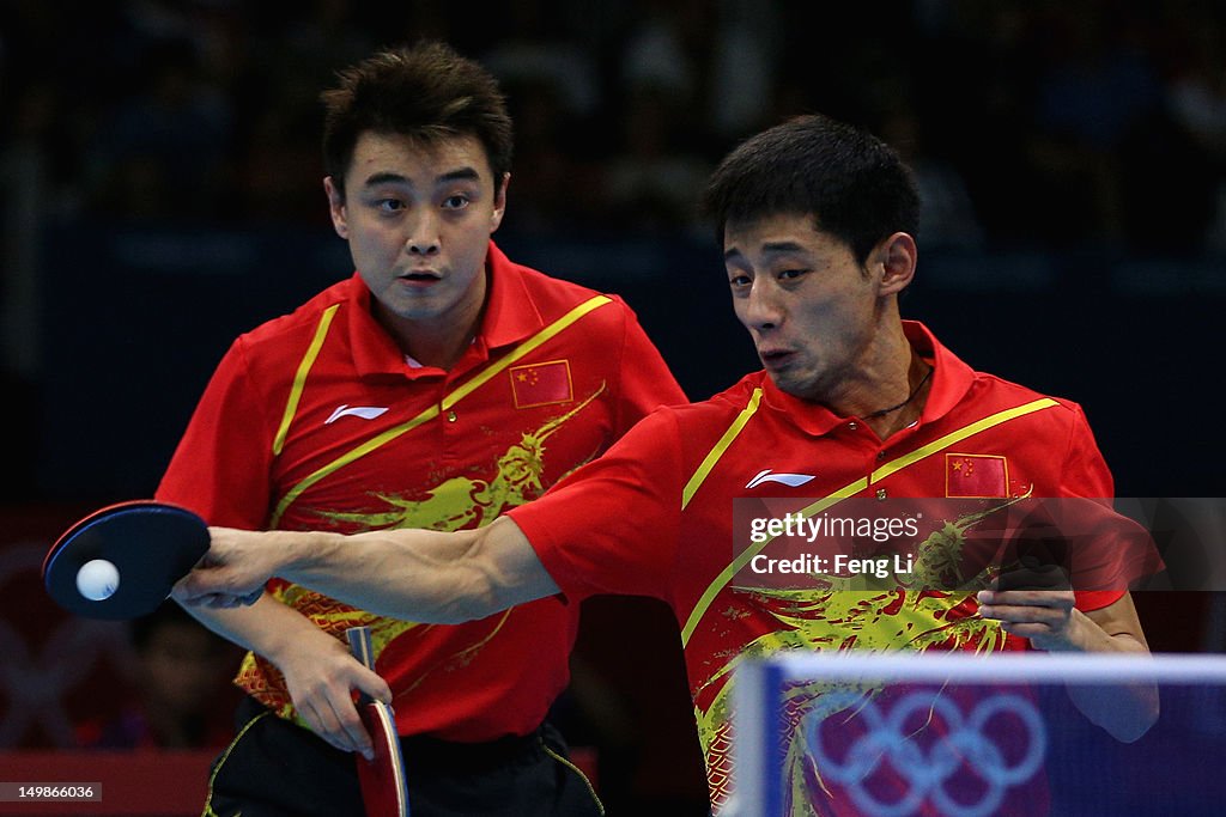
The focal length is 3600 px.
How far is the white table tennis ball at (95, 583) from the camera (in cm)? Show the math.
Edges: (75, 580), (120, 580)
True size: about 7.7 cm
Size in the image = 120 - 75 = 45 px
Distance from the camera = focal length * true size / size in the image = 3600 * 7.7 / 45 = 616.0 cm
